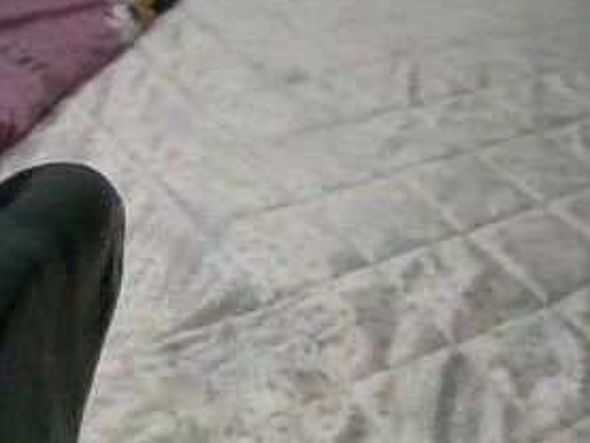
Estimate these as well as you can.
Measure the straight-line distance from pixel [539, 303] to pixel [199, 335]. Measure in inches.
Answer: The distance is about 10.2 in.
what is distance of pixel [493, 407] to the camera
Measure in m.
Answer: Pixel [493, 407] sits about 0.569 m away.
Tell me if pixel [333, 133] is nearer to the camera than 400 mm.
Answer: No
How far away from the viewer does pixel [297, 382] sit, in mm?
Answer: 577 mm from the camera.
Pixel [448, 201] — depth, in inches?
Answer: 29.4 in from the camera.
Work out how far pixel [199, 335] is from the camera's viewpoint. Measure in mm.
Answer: I'd say 604 mm.
